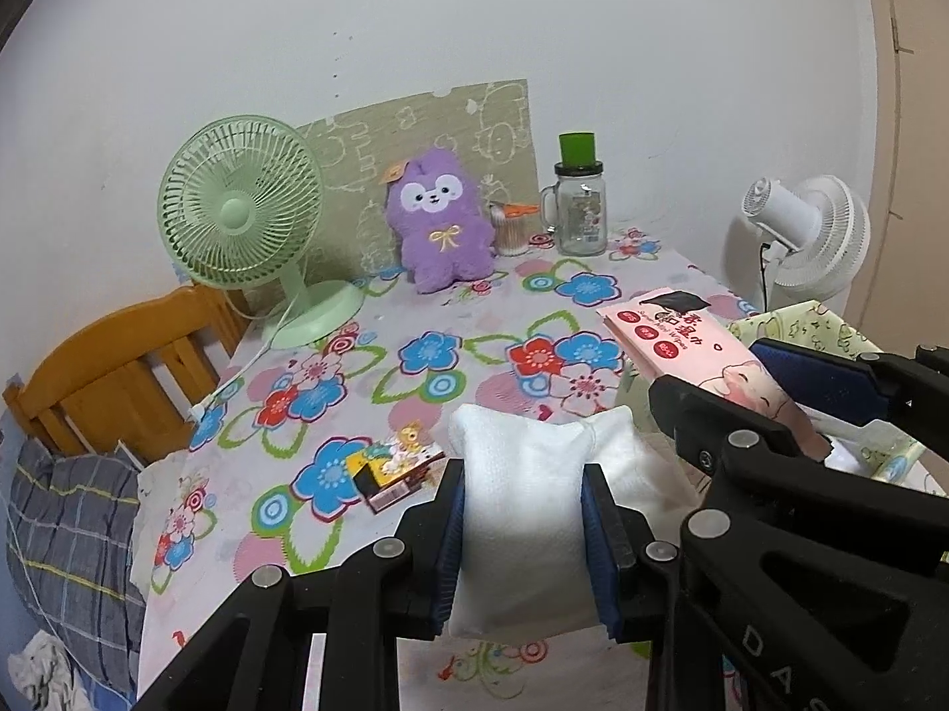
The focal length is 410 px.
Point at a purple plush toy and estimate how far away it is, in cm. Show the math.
Location: (432, 206)
Opposite edges: (398, 234), (479, 205)
Size in the image = √((479 − 398)² + (234 − 205)²) = 86 px
Real size ≈ 12.4 cm
Distance from the camera = focal length × real size ÷ size in the image = 410 × 12.4 ÷ 86 = 59.1 cm
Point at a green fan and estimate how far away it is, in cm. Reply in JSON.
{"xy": [240, 188], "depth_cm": 34.2}
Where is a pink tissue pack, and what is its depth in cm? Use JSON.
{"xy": [668, 338], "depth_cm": 13.5}
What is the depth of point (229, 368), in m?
0.492
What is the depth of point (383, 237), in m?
0.647
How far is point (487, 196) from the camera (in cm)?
65.6
